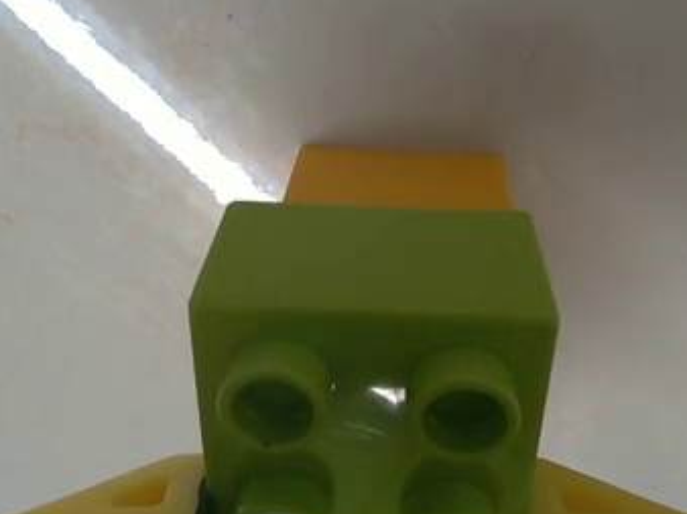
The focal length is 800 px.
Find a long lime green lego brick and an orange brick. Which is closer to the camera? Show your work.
Long lime green lego brick: pixel (372, 435), depth: about 7.4 cm
Orange brick: pixel (397, 173), depth: about 11.8 cm
Comparison: 7.4 < 11.8
Answer: long lime green lego brick
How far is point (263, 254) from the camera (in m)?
0.08
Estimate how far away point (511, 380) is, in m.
0.07
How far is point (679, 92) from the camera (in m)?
0.12
